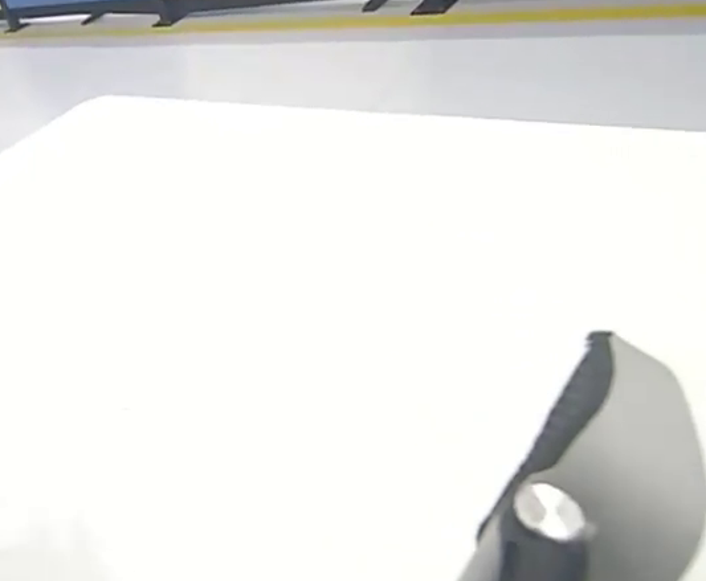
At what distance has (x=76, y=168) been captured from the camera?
0.481m

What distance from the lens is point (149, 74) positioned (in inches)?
88.26

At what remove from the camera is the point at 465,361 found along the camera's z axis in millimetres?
280

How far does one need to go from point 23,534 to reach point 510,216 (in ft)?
0.966

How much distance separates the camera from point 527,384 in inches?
10.55

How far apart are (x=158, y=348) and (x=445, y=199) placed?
188 mm

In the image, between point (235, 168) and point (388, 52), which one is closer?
point (235, 168)

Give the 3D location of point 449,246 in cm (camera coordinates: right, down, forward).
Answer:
(4.9, -2.1, 34.2)

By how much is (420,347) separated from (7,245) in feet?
1.024

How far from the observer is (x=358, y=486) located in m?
0.236

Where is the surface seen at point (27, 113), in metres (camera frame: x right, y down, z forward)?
(-1.233, -0.680, 2.141)

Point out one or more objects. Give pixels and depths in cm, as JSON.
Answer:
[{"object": "glossy white table", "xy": [297, 238], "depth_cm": 36.5}]

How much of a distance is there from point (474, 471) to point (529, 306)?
0.095 m

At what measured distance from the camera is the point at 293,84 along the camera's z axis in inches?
78.79

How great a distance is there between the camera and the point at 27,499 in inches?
9.39

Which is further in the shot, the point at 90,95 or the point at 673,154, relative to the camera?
the point at 90,95

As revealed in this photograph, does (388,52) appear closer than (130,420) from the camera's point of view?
No

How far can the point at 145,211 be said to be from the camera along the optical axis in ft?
1.357
